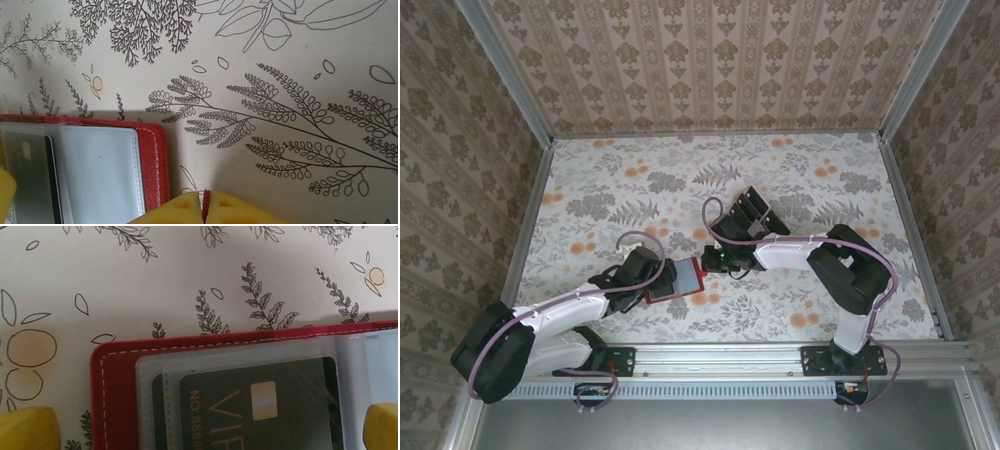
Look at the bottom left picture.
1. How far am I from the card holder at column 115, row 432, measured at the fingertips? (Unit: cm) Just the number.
3
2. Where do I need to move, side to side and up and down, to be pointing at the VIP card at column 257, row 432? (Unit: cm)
right by 1 / down by 1
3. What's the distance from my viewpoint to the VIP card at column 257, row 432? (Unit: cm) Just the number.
10
